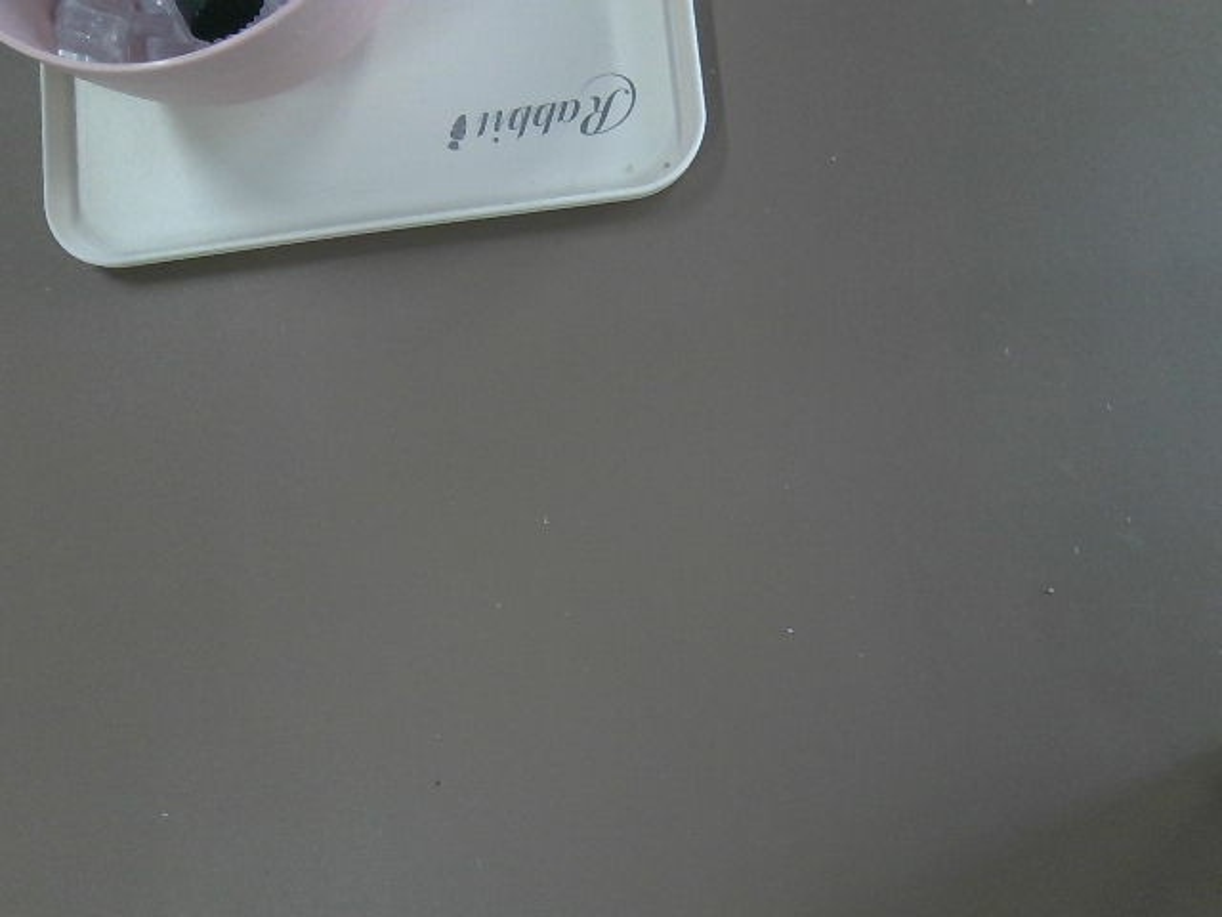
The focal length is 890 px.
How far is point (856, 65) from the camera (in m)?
0.39
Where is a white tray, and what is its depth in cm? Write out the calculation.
Position in the image: (382, 155)
Edge pixels: (45, 161), (700, 75)
Apparent span = √((700 - 45)² + (161 - 75)²) = 661 px
Physical span ≈ 30.8 cm
Distance from the camera = focal length × physical span / apparent span = 890 × 30.8 / 661 = 41.5 cm
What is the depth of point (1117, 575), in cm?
36.5
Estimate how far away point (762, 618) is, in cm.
37.6
